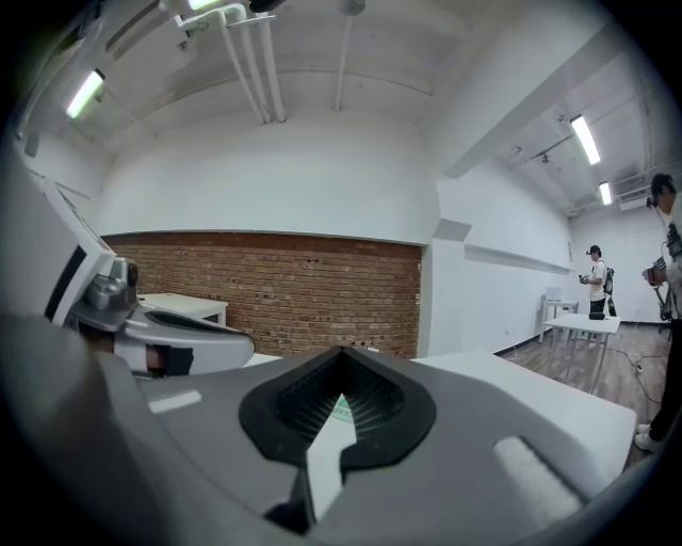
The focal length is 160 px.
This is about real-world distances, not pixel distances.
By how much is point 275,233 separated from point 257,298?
24.36 inches

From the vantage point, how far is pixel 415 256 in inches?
60.96

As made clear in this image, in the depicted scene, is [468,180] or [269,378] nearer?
[269,378]

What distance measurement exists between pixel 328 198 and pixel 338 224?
0.255 m

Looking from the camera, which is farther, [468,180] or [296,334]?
[468,180]

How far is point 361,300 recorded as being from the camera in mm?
1466

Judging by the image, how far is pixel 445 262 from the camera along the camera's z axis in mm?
1371

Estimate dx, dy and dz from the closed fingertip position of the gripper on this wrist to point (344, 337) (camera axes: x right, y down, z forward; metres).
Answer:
(0.015, 0.585, 1.322)

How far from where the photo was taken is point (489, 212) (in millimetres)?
1587

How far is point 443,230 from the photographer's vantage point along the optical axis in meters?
1.327

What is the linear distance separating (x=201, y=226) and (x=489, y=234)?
125.96 inches

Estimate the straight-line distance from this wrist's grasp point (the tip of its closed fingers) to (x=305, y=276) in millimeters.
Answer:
1363

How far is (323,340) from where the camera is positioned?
1.405 metres

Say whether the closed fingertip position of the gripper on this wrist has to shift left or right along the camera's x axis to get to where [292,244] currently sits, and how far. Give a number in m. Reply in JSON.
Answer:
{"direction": "left", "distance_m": 0.467}

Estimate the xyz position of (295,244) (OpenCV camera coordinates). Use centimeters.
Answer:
(-44.4, -22.6, 143.2)

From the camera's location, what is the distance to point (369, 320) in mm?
1462

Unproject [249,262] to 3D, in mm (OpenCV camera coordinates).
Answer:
(-880, -60, 1375)

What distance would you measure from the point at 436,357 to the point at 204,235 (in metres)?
2.085

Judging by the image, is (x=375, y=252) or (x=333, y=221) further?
(x=375, y=252)

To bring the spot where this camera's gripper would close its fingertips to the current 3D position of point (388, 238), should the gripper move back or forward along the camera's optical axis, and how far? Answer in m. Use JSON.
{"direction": "forward", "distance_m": 1.270}

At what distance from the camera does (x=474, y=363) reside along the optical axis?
0.412 meters

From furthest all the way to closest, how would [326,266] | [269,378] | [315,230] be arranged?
[326,266]
[315,230]
[269,378]

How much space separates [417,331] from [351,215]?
130.7cm

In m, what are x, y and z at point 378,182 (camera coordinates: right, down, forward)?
(0.332, -0.823, 1.402)

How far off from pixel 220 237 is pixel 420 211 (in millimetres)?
1995

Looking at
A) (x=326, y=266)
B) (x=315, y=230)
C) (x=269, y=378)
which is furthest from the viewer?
(x=326, y=266)

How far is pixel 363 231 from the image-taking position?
1358mm
